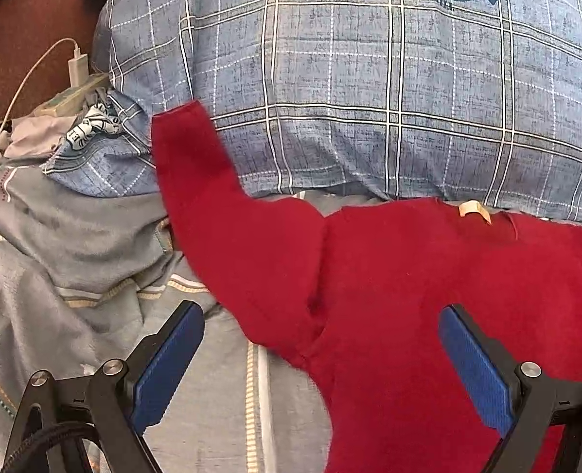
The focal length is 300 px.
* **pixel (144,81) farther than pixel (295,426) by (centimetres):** 18.8
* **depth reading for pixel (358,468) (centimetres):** 12.6
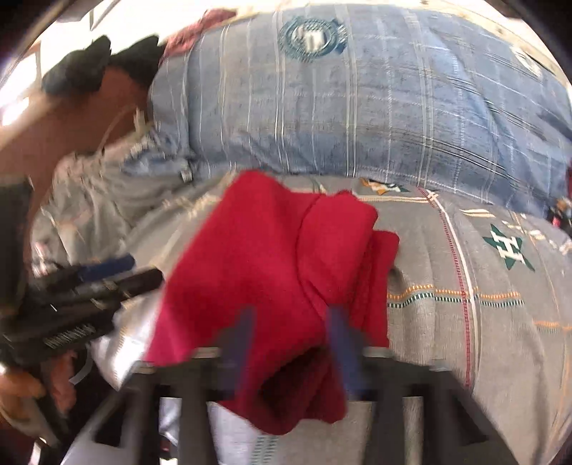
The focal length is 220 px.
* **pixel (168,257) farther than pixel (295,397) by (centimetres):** 17.3
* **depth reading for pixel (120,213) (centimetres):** 36.3
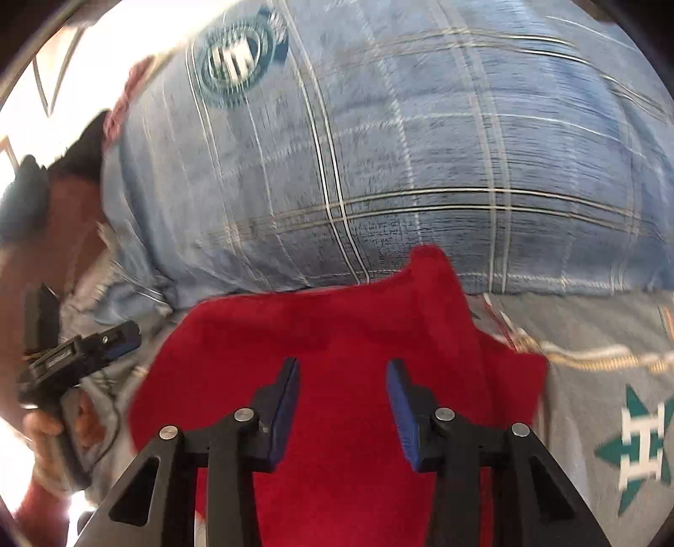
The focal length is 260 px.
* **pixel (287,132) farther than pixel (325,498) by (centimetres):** 10.4
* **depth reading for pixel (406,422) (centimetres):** 8.0
